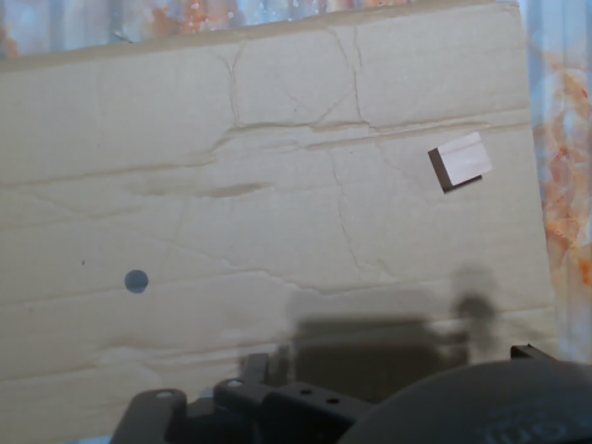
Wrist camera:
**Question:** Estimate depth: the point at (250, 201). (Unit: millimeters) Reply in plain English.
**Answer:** Maybe 422mm.

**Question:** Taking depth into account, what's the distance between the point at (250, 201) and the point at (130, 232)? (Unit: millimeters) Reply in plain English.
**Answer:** Somewhere around 94mm.

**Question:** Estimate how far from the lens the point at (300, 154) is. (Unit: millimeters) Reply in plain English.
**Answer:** I'd say 421mm.

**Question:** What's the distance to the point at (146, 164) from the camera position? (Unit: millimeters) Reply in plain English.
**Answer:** Its depth is about 420mm.

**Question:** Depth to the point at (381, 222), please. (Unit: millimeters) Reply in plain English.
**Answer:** Maybe 422mm.

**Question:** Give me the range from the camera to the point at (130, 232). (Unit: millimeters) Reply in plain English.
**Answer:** It's roughly 421mm from the lens.

